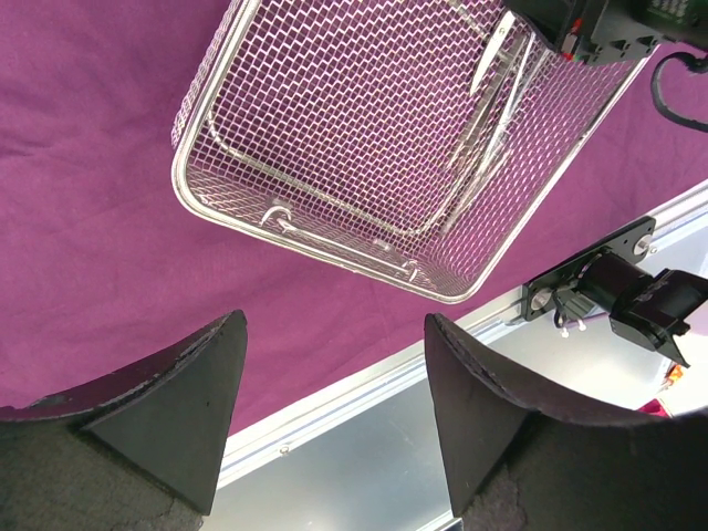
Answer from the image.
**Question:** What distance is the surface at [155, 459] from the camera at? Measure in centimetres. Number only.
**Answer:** 8.1

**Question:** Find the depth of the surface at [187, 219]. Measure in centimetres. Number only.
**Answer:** 29.0

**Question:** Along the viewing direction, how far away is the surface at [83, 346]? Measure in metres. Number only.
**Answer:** 0.307

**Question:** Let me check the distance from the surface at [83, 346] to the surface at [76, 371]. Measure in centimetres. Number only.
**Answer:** 2.4

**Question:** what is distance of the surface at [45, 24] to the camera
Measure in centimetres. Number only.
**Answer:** 20.9

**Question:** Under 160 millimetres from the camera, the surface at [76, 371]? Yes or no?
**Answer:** no

